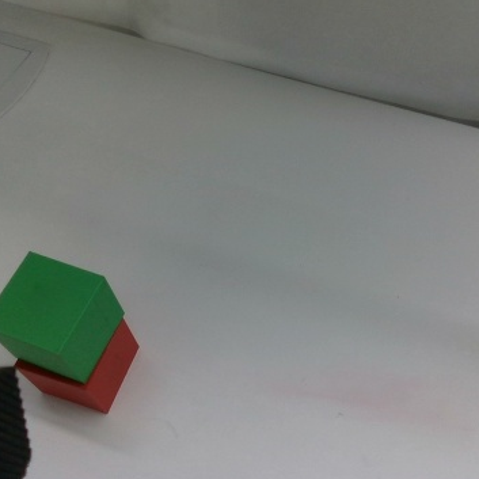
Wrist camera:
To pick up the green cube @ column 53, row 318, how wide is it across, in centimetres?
6.6 centimetres
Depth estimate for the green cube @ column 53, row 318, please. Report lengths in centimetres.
Roughly 33.3 centimetres from the viewpoint.
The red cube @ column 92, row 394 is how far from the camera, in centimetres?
Its depth is about 38.3 centimetres.
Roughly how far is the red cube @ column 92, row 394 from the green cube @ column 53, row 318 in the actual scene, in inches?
~2.9 inches
